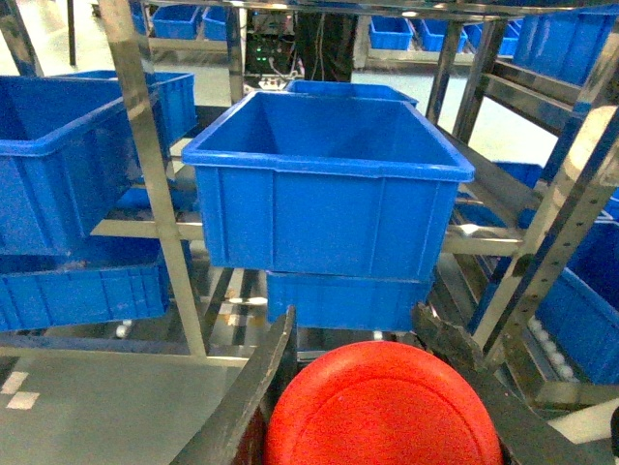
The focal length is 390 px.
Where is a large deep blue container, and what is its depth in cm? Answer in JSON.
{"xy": [329, 185], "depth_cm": 47.2}
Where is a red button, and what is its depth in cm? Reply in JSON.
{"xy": [382, 412], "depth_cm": 6.3}
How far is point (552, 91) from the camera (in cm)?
89.7
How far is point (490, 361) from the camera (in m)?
1.000
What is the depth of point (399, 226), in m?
0.500
